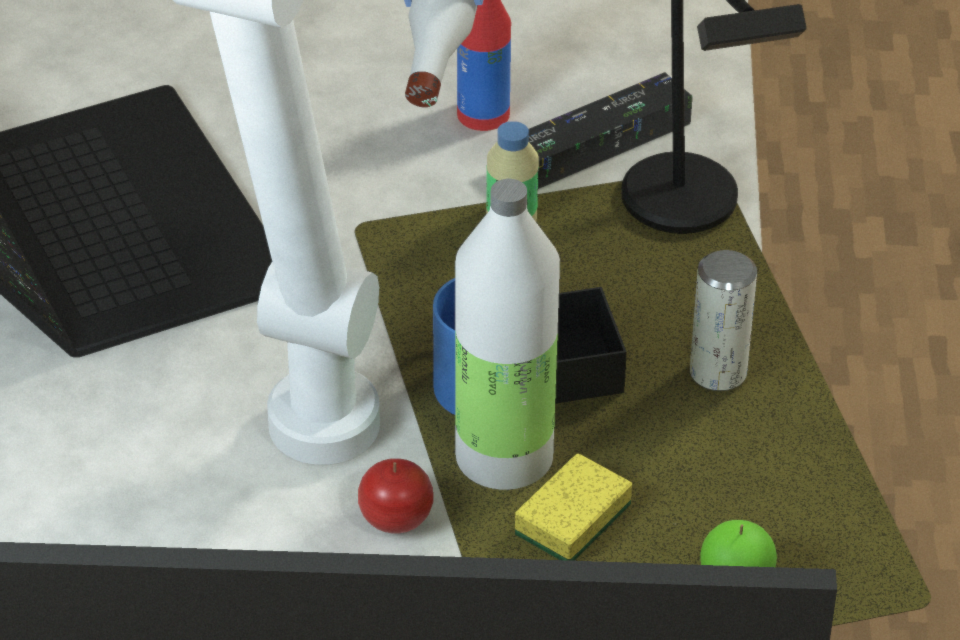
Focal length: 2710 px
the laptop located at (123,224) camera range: 8.7 feet
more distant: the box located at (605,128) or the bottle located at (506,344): the box
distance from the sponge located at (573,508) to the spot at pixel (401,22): 2.5 feet
